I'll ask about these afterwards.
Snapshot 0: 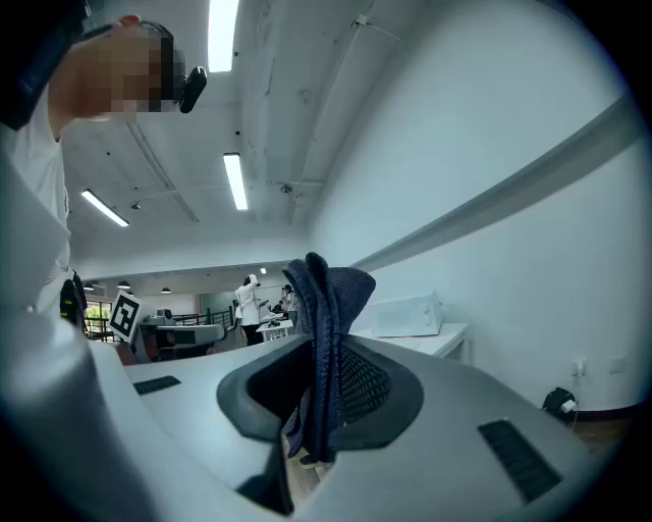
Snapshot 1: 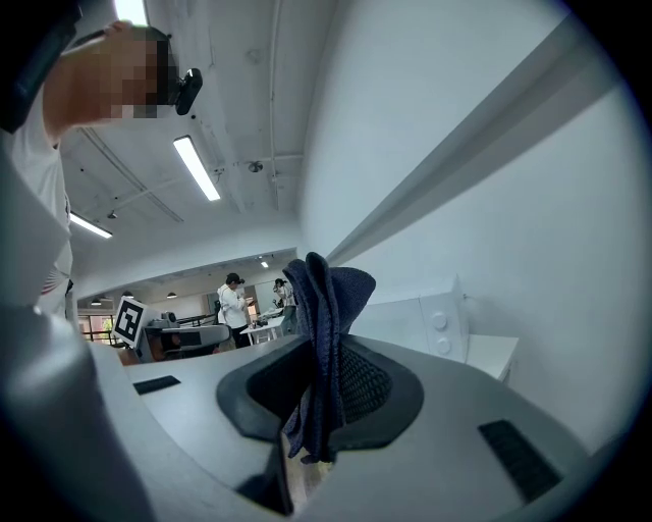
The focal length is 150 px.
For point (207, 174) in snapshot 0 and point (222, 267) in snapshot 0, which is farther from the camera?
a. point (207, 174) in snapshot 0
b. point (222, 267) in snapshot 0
b.

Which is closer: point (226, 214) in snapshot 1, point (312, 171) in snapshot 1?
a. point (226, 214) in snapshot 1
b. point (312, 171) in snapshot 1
b.

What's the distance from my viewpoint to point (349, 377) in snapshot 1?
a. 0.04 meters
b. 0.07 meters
b.

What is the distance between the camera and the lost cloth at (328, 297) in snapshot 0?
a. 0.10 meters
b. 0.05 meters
a.

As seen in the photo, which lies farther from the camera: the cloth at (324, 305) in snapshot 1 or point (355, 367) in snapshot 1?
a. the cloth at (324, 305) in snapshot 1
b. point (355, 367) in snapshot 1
a.

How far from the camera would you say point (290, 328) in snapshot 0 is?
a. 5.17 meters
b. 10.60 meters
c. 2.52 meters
c.

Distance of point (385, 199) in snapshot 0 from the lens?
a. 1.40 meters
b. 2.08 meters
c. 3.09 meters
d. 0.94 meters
a.

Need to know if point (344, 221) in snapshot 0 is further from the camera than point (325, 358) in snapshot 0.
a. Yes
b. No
a.

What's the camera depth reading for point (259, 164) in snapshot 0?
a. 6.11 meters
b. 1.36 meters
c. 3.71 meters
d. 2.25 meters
d.

